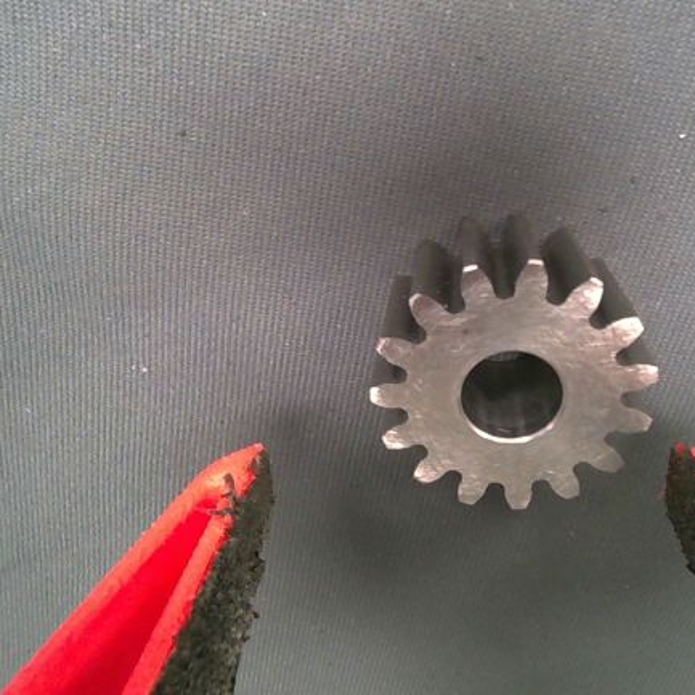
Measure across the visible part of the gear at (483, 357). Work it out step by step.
Physical span: about 4.0 cm
Edge pixels: (377, 343), (654, 381)
Span in the image = sqrt((654 - 377)^2 + (381 - 343)^2) = 280 px
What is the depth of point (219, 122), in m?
0.102
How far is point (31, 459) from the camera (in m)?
0.132
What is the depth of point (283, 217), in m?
0.108
